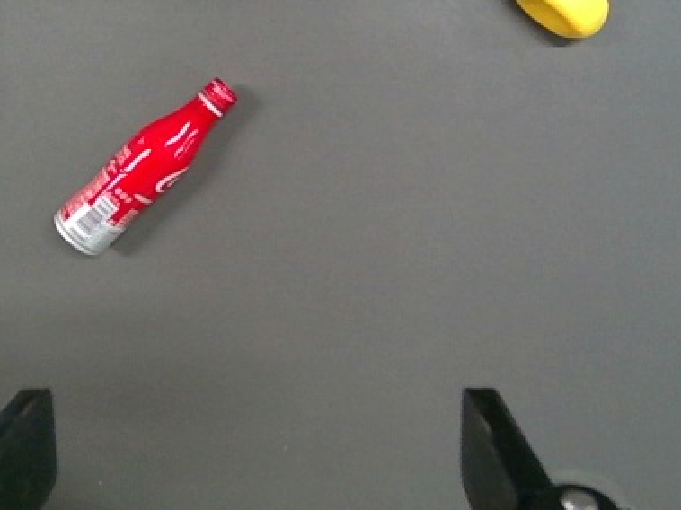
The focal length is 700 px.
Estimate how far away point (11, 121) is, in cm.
62.5
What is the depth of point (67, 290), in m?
0.632
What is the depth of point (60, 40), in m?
0.620
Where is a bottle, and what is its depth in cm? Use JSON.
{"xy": [151, 162], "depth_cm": 56.2}
